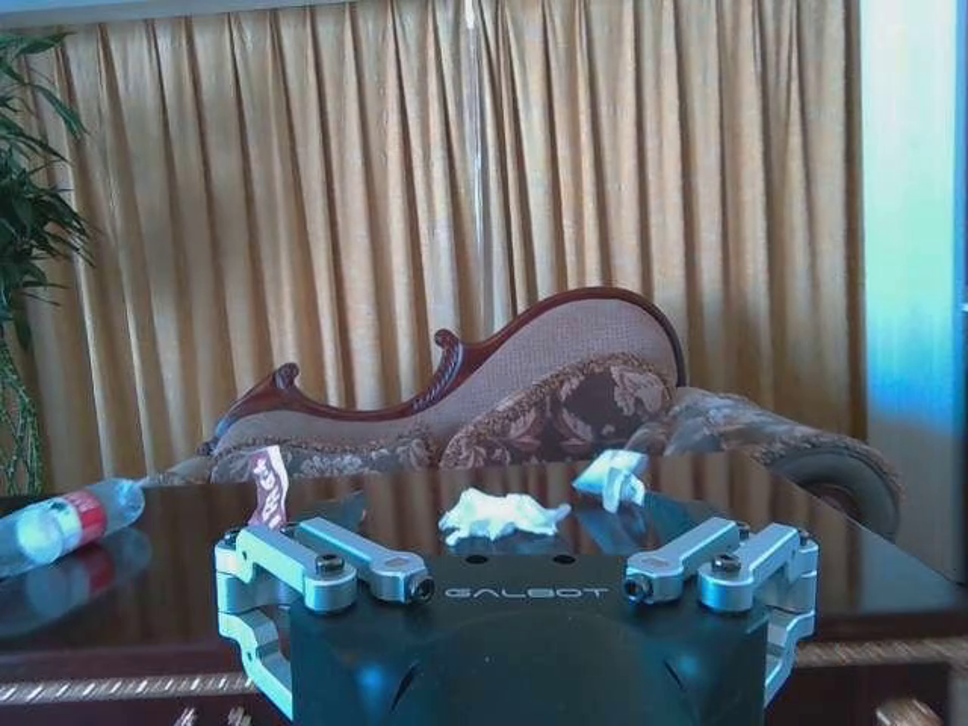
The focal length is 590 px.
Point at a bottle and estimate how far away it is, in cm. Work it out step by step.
Position in the image: (68, 524)
Edge pixels: (58, 496), (77, 547)
Size in the image = sqrt((77 - 58)^2 + (547 - 496)^2) = 54 px
Actual size ≈ 6.0 cm
Depth = focal length * actual size / size in the image = 590 * 6.0 / 54 = 65.6 cm
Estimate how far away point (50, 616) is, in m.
0.521
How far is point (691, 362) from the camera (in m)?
2.603
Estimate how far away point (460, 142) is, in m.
2.508
